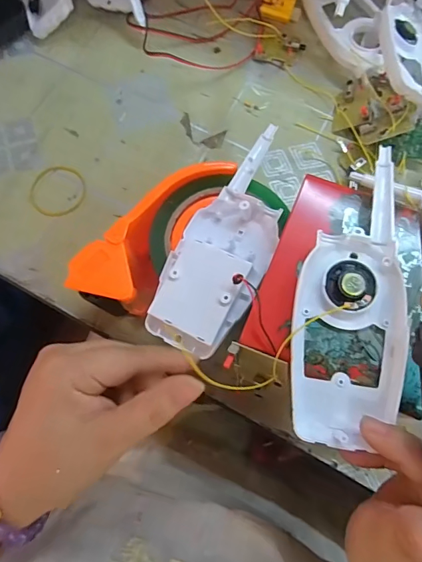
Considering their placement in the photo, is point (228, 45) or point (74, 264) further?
point (228, 45)

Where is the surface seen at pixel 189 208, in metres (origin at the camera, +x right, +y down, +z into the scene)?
(-0.016, -0.052, 0.297)

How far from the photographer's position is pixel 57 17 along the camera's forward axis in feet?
1.269

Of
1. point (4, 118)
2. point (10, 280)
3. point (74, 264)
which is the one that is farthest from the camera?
point (4, 118)

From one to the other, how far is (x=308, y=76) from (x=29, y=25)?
27.6 centimetres

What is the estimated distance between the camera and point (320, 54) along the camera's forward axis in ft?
1.274

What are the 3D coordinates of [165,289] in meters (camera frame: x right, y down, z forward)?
(-0.029, 0.005, 0.267)

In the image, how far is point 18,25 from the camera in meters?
0.405

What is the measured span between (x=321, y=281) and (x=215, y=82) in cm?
25.0

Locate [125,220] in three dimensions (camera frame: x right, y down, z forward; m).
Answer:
(-0.057, -0.041, 0.279)

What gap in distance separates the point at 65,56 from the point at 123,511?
401 millimetres

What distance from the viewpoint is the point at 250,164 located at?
291mm

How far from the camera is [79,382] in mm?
217

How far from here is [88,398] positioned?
0.218 m

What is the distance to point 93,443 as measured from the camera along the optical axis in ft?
0.699

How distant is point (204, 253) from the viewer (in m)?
0.265

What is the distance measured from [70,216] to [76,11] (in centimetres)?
21.7

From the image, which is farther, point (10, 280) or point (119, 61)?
point (119, 61)

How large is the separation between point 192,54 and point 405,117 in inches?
8.09

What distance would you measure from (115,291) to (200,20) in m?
0.298

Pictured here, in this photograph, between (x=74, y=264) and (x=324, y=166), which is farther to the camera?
(x=324, y=166)

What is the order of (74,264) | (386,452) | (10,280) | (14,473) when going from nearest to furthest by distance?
(386,452) < (14,473) < (74,264) < (10,280)

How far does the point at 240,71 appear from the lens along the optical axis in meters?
0.389
